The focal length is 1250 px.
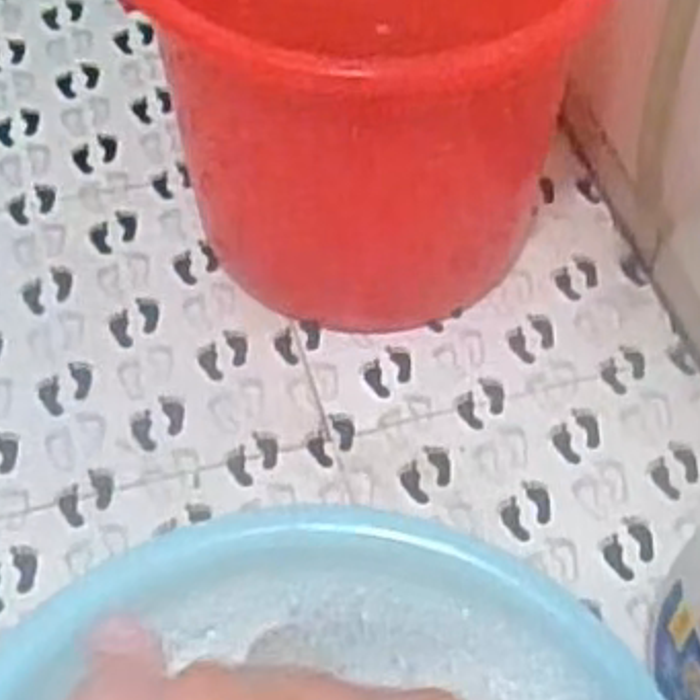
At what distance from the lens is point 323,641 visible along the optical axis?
24.12 inches

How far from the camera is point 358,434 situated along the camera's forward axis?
953 millimetres

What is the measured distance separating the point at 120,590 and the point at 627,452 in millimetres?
468

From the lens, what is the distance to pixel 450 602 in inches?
23.69

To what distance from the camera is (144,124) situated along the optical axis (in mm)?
1153

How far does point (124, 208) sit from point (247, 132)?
0.237 meters

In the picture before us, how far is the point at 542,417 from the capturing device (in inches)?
37.89

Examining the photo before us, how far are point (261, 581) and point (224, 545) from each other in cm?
2.6

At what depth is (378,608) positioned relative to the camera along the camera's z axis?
611 millimetres

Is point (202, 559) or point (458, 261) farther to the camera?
point (458, 261)

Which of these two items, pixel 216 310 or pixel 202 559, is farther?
pixel 216 310

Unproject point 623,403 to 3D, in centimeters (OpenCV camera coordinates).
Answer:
(21.6, 4.2, 97.1)

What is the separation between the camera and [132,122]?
3.788 feet

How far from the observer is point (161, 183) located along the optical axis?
3.647 ft

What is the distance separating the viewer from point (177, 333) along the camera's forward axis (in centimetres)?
101.0

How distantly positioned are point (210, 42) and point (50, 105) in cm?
37.7

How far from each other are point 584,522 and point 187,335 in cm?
34.6

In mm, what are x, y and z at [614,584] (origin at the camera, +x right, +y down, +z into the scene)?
(189, 167, 876)

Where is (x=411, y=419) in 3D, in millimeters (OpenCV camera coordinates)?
(48, 54, 961)

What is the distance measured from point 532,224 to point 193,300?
298 mm
